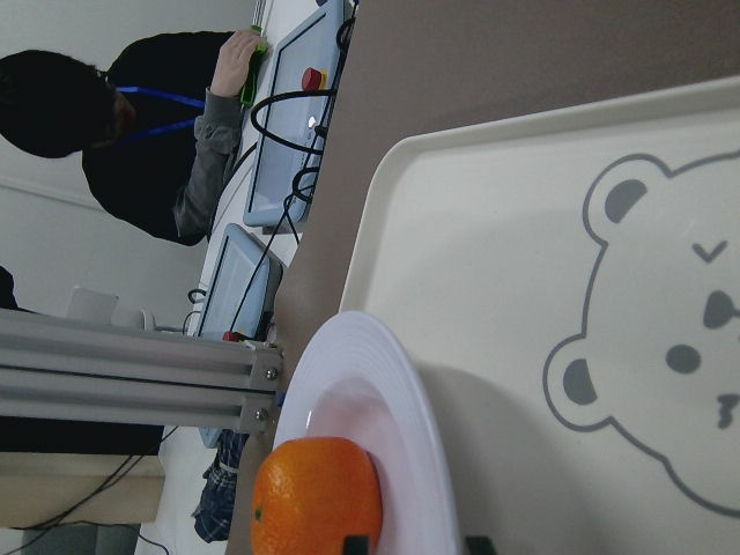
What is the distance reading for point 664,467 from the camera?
16.8 centimetres

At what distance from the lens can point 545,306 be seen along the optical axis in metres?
0.220

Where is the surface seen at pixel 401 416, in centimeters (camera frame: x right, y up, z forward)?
(1.1, -5.1, 19.3)

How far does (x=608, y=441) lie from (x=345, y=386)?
0.121 metres

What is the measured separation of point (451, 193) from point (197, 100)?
113.8 centimetres

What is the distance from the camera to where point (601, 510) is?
0.183 meters

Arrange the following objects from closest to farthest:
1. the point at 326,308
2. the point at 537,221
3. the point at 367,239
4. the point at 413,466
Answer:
1. the point at 413,466
2. the point at 537,221
3. the point at 367,239
4. the point at 326,308

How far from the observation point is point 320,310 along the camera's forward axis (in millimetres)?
386

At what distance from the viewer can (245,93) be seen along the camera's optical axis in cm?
105.5

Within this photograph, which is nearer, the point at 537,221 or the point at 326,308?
the point at 537,221

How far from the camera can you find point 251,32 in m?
1.049

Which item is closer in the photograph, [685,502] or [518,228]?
[685,502]

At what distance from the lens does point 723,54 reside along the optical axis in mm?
180

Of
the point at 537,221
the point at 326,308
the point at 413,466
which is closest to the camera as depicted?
the point at 413,466

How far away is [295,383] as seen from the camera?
309 millimetres

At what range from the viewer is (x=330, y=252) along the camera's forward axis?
1.293ft

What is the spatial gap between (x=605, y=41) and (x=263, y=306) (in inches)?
22.00

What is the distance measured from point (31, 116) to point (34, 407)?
928mm

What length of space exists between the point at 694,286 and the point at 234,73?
1028 mm

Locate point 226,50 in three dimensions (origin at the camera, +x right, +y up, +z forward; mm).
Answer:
(-283, 440, 1042)

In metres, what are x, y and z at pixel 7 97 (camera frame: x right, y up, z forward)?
(-0.686, 0.336, 1.003)

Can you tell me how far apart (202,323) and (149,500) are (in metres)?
0.378

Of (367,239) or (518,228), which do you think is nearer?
(518,228)
